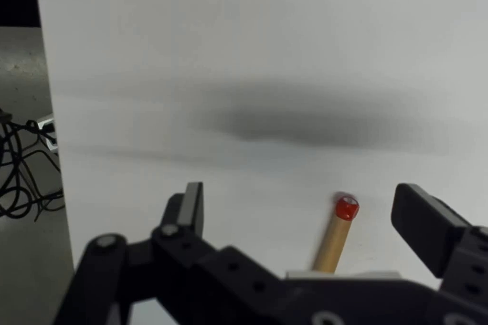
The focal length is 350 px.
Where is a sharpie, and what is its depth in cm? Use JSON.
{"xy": [332, 243], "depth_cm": 23.8}
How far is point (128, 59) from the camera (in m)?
0.23
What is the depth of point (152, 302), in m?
0.30
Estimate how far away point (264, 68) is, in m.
0.21
